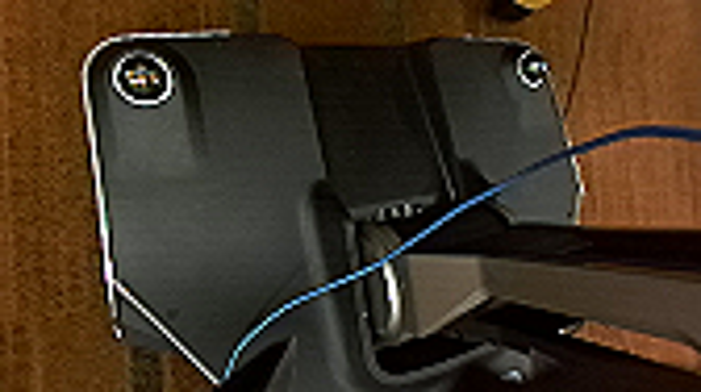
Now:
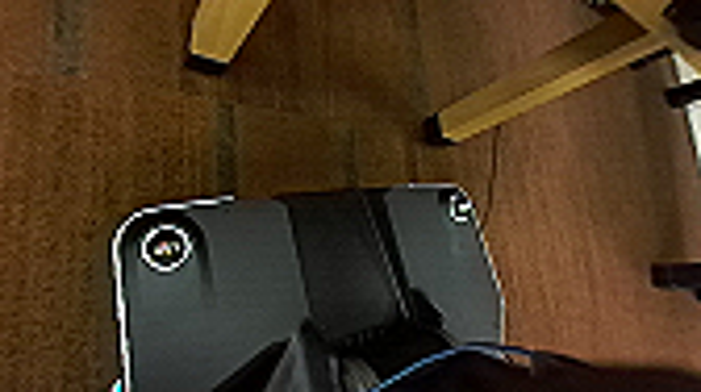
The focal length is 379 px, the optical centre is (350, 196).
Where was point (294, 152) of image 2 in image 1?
[327, 22]
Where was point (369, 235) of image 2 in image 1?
[408, 97]
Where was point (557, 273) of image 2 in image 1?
[652, 184]
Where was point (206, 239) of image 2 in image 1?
[197, 79]
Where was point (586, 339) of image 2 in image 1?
hidden
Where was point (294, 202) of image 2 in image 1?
[312, 51]
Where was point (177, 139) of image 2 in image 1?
[190, 2]
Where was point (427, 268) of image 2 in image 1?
[482, 138]
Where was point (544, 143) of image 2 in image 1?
[652, 24]
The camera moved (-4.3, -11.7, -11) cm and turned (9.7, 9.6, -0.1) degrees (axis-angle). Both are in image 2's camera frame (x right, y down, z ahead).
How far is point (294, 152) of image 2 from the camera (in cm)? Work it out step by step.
In image 1: (327, 22)
Lens distortion: small
With the camera's turn undone = (327, 22) rotated by (-9.7, -9.6, 0.1) degrees = (265, 92)
Disparity in y = 92 − 152 = -60 px
Pixels from centre = 92 − 196 = -104 px
Depth = (focal length × move down − pixels from centre × move ahead) ÷ disparity = (379 × (-11.7) − (-104) × (-11)) ÷ (-60) = (-4434.3 − 1144) ÷ (-60) = -5578.3 ÷ (-60) = 93.0 cm
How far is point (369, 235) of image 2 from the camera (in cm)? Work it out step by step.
In image 1: (408, 97)
Lens distortion: small
With the camera's turn undone = (408, 97) rotated by (-9.7, -9.6, 0.1) degrees = (343, 164)
Disparity in y = 164 − 235 = -71 px
Pixels from centre = 164 − 196 = -32 px
Depth = (focal length × move down − pixels from centre × move ahead) ÷ disparity = (379 × (-11.7) − (-32) × (-11)) ÷ (-71) = (-4434.3 − 352) ÷ (-71) = -4786.3 ÷ (-71) = 67.4 cm
